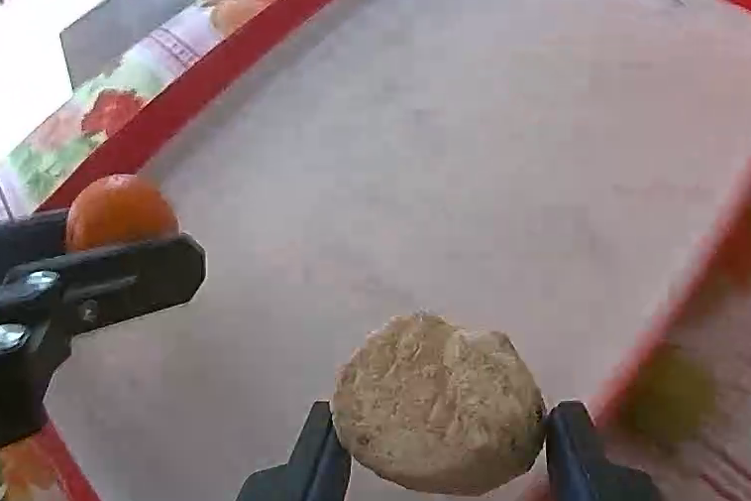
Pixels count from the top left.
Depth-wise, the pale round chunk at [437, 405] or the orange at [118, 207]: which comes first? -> the pale round chunk
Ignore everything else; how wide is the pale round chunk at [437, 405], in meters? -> 0.039 meters
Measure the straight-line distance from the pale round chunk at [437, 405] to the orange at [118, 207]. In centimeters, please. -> 9.9 centimeters
